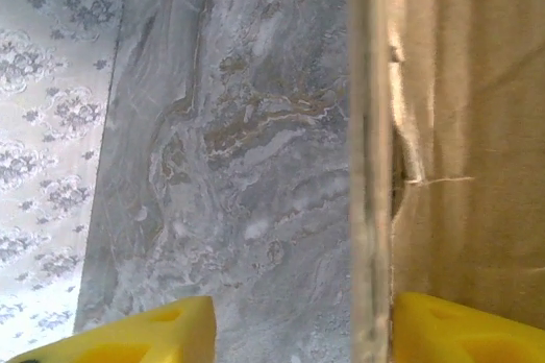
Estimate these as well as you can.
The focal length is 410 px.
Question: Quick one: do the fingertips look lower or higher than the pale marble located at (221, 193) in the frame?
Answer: Lower.

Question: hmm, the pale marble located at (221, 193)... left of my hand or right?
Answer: Left.

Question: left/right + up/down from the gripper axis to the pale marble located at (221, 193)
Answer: 7.2 cm left / 11.1 cm down.

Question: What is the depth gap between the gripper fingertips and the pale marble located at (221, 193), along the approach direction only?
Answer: ~25.0 cm.

